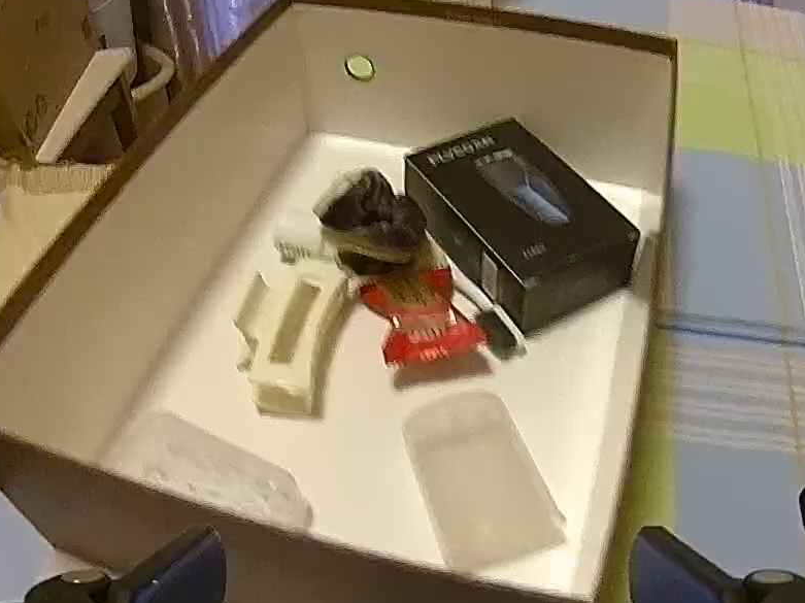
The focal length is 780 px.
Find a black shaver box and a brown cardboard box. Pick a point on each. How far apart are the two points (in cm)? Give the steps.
Black shaver box: at (517, 221), depth ≈ 38.6 cm
Brown cardboard box: at (20, 21), depth ≈ 92.6 cm
Offset across the image ≈ 76.3 cm
Depth offset = 92.6 − 38.6 = 54.0 cm
Straight-line distance = √(offset across the image² + depth offset²) = √(76.3² + 54.0²) = 93.5 cm
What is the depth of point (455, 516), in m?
0.325
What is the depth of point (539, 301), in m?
0.374
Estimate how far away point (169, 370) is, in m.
0.381
